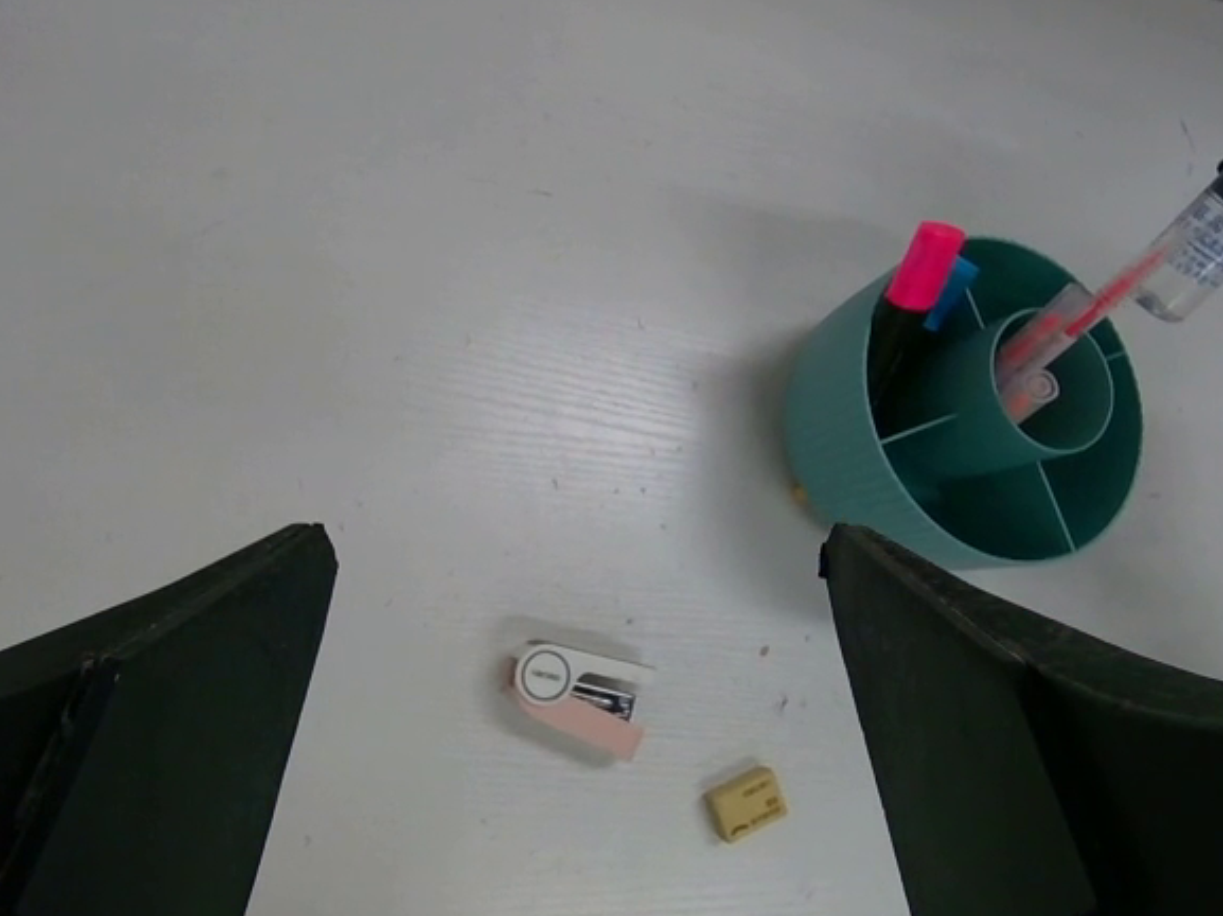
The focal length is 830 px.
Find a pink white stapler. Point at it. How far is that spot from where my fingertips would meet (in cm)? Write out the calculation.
Where the fingertips would meet: at (577, 543), depth ≈ 14.9 cm
Pink white stapler: at (573, 690), depth ≈ 35.4 cm
Ahead = object depth − fingertip depth = 35.4 − 14.9 = 20.5 cm
Right of the fingertips ≈ -1.0 cm
Down from the fingertips ≈ 8.5 cm
Distance = √(ahead² + right² + down²) = √(20.5² + (-1.0)² + 8.5²) = 22.2 cm
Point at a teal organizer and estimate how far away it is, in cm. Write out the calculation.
Position in the image: (969, 488)
Edge pixels: (805, 491), (1123, 351)
Size in pixels = √((1123 − 805)² + (491 − 351)²) = 347 px
Actual size ≈ 16.4 cm
Depth = focal length × actual size / size in pixels = 830 × 16.4 / 347 = 39.2 cm
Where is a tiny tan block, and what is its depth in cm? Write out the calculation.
Position in the image: (747, 802)
Edge pixels: (713, 820), (778, 788)
Size in pixels = √((778 − 713)² + (820 − 788)²) = 72 px
Actual size ≈ 3.4 cm
Depth = focal length × actual size / size in pixels = 830 × 3.4 / 72 = 39.2 cm
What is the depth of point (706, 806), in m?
0.382
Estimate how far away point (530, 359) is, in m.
0.399
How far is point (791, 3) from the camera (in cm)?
48.6
